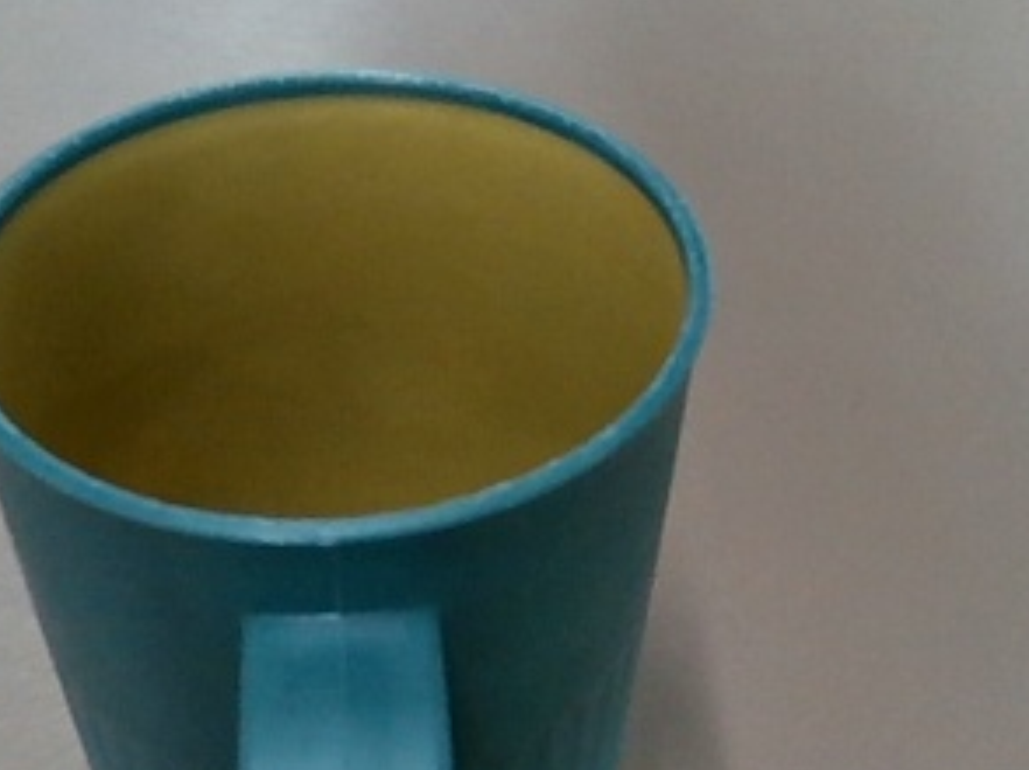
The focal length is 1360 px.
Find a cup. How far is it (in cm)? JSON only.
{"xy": [316, 355], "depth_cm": 18.4}
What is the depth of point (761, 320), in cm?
32.4
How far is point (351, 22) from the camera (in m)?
0.43
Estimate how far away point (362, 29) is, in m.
0.43
